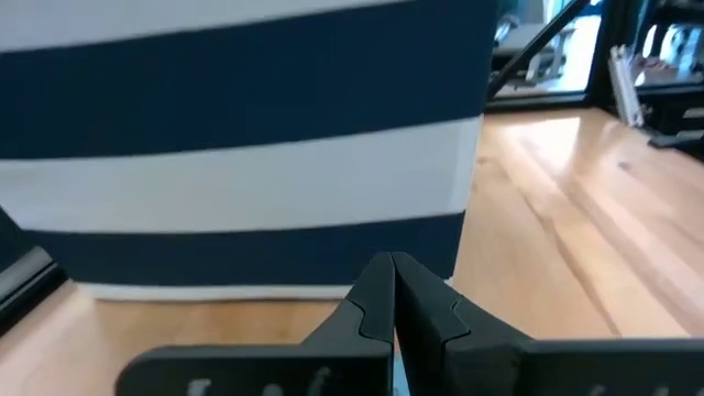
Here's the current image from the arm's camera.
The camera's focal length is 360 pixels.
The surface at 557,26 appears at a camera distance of 61.5cm.
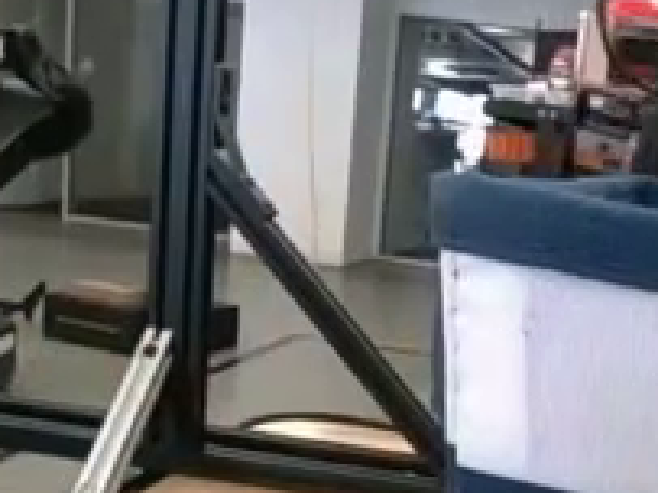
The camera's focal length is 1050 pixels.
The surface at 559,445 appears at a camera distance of 13.9cm.
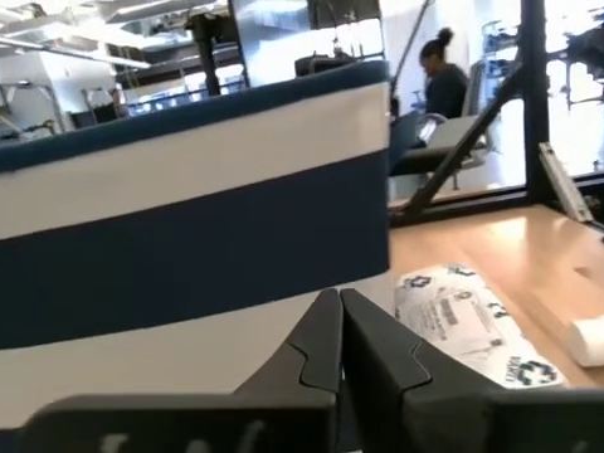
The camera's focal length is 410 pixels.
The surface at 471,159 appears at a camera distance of 77.1cm.
